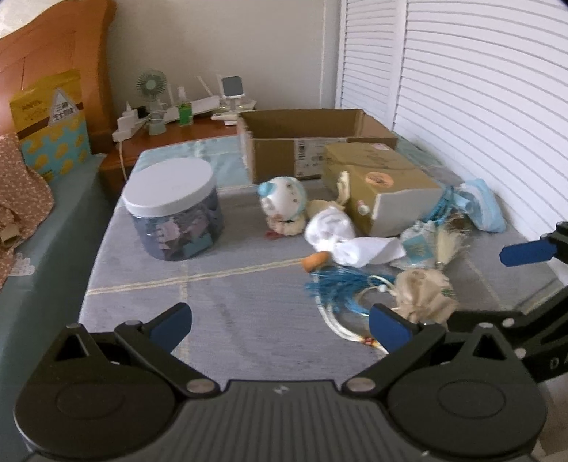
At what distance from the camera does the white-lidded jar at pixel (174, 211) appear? 22.8 cm
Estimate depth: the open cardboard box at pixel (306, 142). 34.2 cm
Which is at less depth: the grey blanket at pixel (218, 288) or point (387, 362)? Point (387, 362)
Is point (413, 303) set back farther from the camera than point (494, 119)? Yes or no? No
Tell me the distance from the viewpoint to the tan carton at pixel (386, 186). 25.8 cm
